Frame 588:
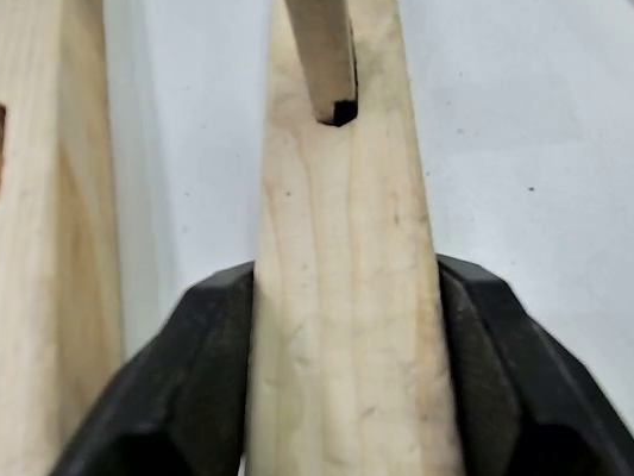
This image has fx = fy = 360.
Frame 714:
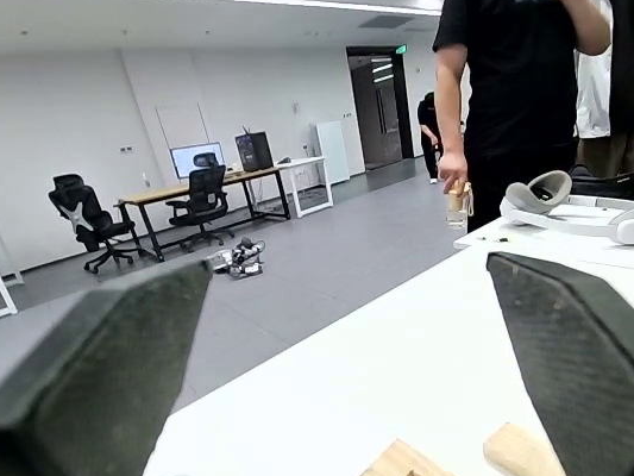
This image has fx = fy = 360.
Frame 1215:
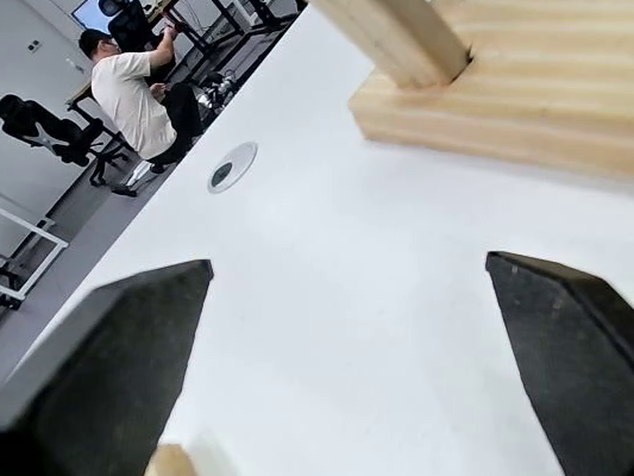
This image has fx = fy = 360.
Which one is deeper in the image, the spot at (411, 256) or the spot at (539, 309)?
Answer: the spot at (411, 256)
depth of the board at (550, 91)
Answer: 5.9 in
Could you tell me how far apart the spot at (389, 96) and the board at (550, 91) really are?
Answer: 3.6 in
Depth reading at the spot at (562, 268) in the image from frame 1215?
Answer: 2.9 in
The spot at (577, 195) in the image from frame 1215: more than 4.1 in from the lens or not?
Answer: yes
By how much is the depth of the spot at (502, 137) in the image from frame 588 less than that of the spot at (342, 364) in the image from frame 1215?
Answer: 1.3 in
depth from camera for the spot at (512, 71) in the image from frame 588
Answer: 5.4 in
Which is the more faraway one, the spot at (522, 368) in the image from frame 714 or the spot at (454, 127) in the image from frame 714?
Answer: the spot at (454, 127) in the image from frame 714
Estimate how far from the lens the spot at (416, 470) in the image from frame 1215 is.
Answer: 4.6 in
